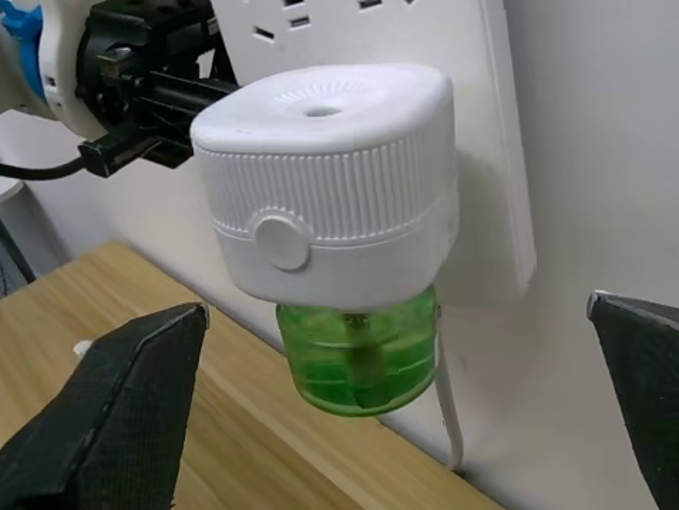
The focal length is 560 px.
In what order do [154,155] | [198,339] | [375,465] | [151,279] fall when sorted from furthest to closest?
[151,279] > [375,465] > [154,155] > [198,339]

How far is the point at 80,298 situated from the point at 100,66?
43.6cm

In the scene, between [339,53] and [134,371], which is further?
[339,53]

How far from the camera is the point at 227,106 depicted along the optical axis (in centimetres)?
12.0

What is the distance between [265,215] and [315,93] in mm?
31

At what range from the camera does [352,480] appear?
0.340 m

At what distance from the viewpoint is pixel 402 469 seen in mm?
336

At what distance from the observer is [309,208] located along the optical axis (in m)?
0.103

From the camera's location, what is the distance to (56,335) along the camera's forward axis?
53.1 centimetres

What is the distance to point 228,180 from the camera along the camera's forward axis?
0.107 metres

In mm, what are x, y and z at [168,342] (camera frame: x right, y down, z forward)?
(-26, 14, 86)

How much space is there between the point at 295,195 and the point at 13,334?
1.828 feet

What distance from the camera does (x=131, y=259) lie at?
629 mm

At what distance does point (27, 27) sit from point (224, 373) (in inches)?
11.16

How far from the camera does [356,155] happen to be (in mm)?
98

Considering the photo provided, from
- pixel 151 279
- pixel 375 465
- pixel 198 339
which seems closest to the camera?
pixel 198 339

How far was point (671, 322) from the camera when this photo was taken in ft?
0.258

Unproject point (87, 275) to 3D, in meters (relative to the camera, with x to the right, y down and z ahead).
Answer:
(-0.276, 0.023, 0.612)

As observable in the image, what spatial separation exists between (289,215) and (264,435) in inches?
12.24

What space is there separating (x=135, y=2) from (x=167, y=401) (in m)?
0.166

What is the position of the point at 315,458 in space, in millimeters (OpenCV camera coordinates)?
(-16, 132, 359)

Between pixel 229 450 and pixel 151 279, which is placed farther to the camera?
pixel 151 279

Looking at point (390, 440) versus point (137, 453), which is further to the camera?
point (390, 440)
